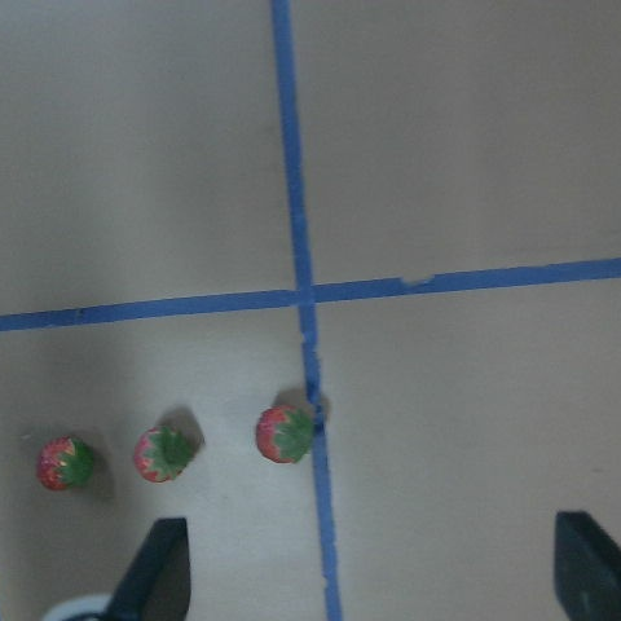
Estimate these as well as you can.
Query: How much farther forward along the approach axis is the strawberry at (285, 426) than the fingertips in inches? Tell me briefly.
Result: Approximately 6.1 inches.
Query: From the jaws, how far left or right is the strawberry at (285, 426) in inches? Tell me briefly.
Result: 1.3 inches left, roughly.
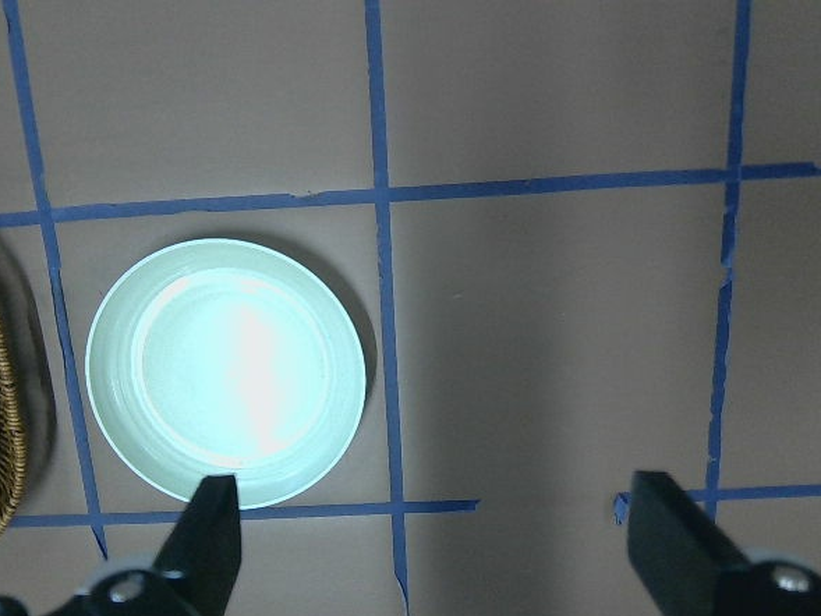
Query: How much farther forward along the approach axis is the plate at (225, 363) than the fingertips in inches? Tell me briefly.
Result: Approximately 12.1 inches.
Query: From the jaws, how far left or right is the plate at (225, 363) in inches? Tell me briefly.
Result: 5.3 inches left, roughly.
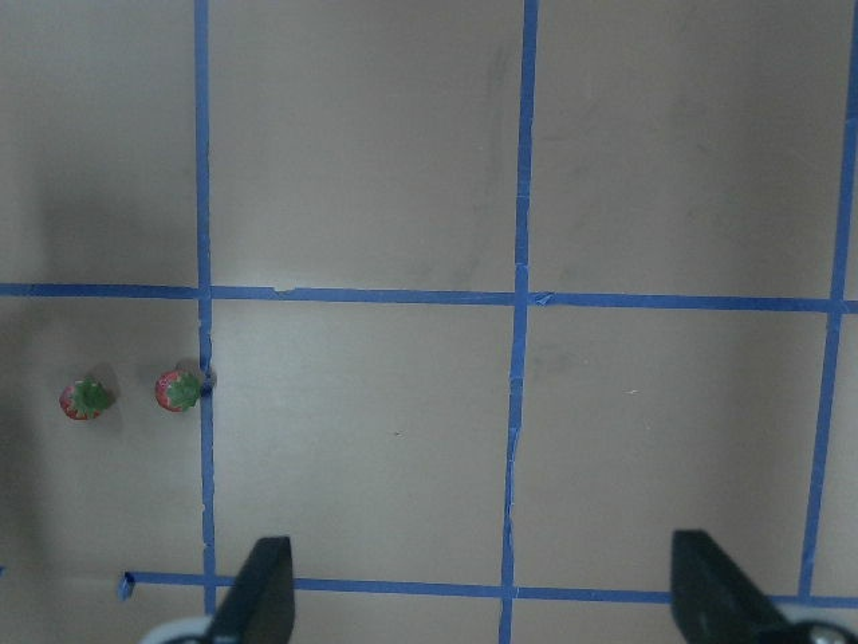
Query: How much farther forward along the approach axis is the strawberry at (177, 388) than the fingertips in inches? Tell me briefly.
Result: Approximately 11.7 inches.
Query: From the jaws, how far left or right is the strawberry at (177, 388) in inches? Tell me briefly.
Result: 8.0 inches left, roughly.
